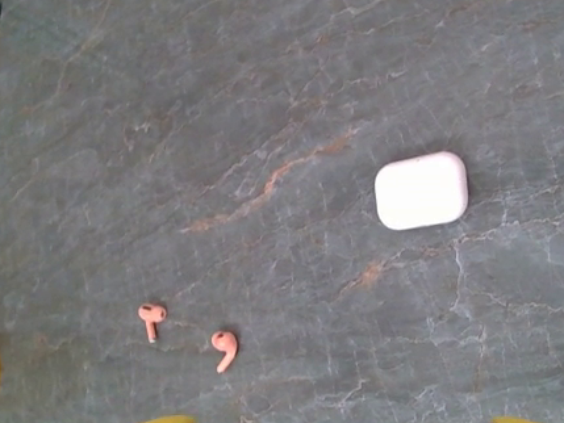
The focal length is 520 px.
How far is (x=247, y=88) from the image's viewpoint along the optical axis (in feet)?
1.445

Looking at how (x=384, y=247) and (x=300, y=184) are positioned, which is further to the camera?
(x=300, y=184)

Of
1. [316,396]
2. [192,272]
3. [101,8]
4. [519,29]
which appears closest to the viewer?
[519,29]

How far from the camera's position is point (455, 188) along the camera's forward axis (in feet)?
0.994

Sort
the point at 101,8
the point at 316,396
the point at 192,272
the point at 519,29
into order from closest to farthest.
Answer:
the point at 519,29 → the point at 316,396 → the point at 192,272 → the point at 101,8

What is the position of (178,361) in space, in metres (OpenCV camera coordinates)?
(-0.086, 0.126, 0.434)

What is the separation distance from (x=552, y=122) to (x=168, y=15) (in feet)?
1.219

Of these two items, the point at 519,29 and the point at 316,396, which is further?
the point at 316,396

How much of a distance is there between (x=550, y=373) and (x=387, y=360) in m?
0.101

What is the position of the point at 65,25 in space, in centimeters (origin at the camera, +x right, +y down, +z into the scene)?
(-24.0, -20.7, 61.8)

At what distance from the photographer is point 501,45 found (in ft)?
1.052

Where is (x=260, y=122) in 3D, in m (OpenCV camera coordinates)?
(-0.016, -0.071, 0.425)

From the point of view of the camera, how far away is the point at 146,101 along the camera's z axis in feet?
1.681

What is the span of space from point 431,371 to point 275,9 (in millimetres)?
312

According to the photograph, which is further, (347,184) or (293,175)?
(293,175)

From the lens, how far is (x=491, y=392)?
286 millimetres

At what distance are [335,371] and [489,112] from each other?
7.88 inches

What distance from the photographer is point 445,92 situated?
33.7cm

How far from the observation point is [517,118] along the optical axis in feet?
1.006

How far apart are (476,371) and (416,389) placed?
0.135 ft

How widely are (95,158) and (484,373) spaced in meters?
0.425

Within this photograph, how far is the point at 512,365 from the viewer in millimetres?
282

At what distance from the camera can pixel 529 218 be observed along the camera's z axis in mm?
292
